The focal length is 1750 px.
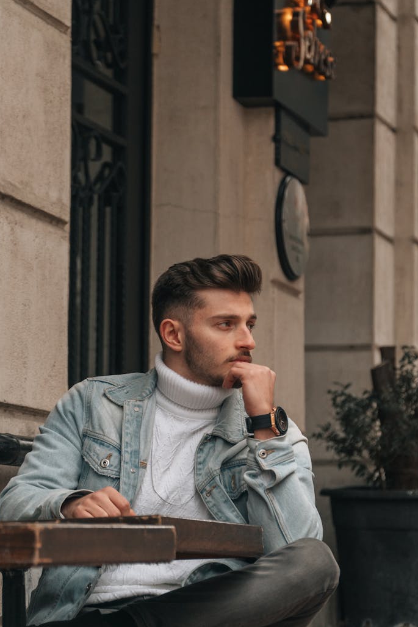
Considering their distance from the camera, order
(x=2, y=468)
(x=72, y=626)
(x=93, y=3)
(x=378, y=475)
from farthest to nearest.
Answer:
(x=378, y=475), (x=93, y=3), (x=2, y=468), (x=72, y=626)

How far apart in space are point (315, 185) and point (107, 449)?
7.11 m

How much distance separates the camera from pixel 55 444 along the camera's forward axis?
4435 millimetres

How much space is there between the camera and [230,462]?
450 cm

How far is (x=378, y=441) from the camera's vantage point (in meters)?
9.55

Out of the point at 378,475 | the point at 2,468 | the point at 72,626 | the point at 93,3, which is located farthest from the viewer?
the point at 378,475

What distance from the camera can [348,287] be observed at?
37.0ft

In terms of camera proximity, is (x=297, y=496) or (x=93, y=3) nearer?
(x=297, y=496)

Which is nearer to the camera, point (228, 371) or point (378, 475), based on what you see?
point (228, 371)

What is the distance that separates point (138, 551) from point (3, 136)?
2689mm

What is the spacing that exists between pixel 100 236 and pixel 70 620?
3781 mm

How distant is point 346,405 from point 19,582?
646cm

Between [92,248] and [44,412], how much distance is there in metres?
1.92

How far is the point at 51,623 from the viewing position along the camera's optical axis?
4.08 m

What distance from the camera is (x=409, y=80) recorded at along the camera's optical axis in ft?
40.0

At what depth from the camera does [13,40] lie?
5747 millimetres

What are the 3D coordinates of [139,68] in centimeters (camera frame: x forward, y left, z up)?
(849, 34, 119)

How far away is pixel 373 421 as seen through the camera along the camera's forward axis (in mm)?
9803

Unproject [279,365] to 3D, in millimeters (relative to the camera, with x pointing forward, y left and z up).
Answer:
(9120, -366, -269)

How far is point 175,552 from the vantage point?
3290 mm

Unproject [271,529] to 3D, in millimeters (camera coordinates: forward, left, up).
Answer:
(4251, -153, -526)

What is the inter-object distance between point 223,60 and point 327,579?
5015 mm

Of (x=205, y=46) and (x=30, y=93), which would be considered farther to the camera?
(x=205, y=46)
